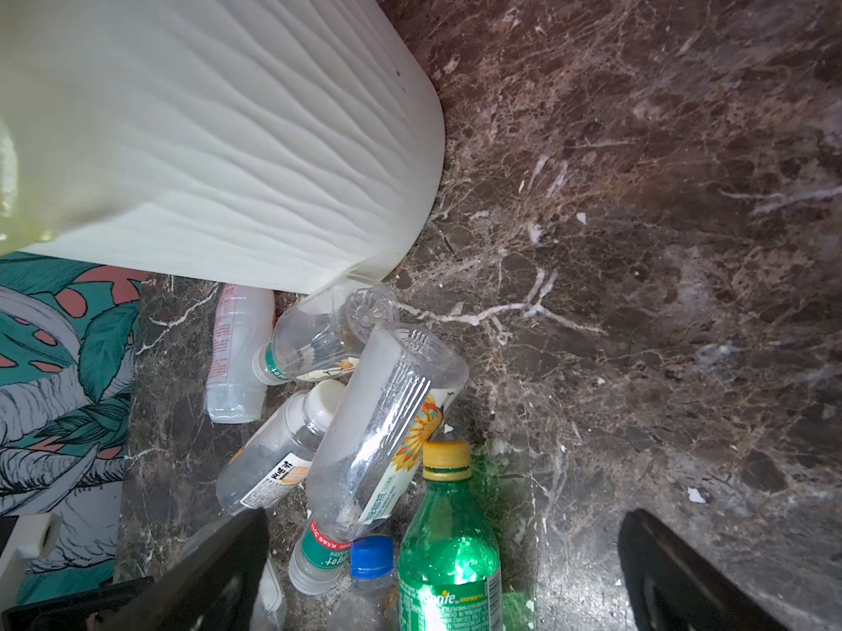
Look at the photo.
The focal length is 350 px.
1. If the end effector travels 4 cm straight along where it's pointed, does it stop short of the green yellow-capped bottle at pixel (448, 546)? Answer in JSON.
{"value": true}
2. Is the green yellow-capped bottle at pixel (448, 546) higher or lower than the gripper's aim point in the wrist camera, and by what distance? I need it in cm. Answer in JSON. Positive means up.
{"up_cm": -11}
